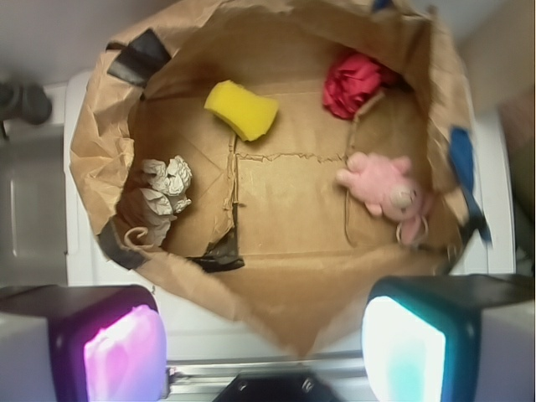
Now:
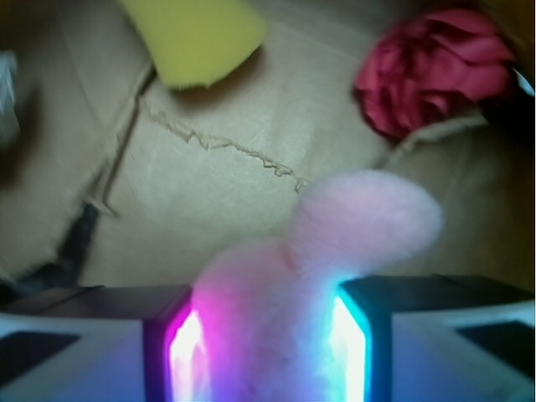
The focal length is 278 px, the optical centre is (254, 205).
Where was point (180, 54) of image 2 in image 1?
[252, 126]
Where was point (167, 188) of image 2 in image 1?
[262, 185]
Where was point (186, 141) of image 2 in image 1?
[261, 161]
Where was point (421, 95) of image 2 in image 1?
[351, 97]
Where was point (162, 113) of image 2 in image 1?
[247, 154]
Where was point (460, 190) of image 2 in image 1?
[397, 126]
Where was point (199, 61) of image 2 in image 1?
[259, 126]
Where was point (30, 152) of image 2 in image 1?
[196, 195]
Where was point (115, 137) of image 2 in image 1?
[231, 173]
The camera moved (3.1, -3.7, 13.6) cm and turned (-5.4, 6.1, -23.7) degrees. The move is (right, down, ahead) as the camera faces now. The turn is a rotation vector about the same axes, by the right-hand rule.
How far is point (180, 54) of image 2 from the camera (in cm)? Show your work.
In image 1: (252, 126)
Lens distortion: small
Corrected for the turn = (252, 126) rotated by (5.4, -6.1, 23.7) degrees = (261, 98)
Shift in x = 261 - 180 = 81 px
Pixels from centre = 261 - 254 = 7 px
Depth = (focal length * move right - pixels from centre * move ahead) / shift = (278 * 3.1 - 7 * 13.6) / 81 = (861.8 - 95.2) / 81 = 766.6 / 81 = 9.5 cm
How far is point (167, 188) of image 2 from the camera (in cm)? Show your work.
In image 1: (262, 185)
Lens distortion: small
Corrected for the turn = (262, 185) rotated by (5.4, -6.1, 23.7) degrees = (246, 158)
Shift in x = 246 - 167 = 79 px
Pixels from centre = 246 - 254 = -8 px
Depth = (focal length * move right - pixels from centre * move ahead) / shift = (278 * 3.1 - (-8) * 13.6) / 79 = (861.8 - (-108.8)) / 79 = 970.6 / 79 = 12.3 cm
